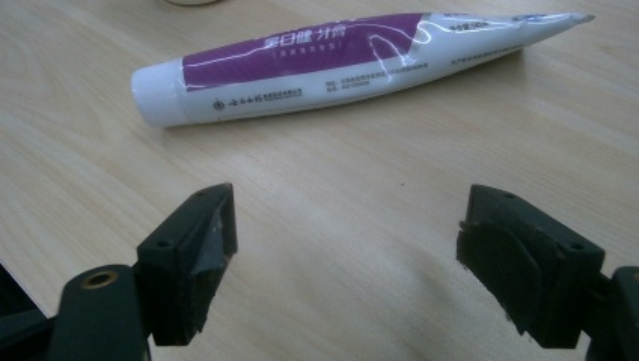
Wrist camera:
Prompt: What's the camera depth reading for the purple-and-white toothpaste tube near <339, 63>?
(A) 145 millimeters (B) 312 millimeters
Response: A

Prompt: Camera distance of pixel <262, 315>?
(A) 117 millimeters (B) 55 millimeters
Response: A

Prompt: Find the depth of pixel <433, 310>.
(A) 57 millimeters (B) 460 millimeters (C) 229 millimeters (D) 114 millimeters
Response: D

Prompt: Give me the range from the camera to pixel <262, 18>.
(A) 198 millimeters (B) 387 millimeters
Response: A

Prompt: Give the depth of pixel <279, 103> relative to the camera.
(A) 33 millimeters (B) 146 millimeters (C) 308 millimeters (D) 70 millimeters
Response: B

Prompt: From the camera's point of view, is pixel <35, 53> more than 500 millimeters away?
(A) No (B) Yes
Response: A

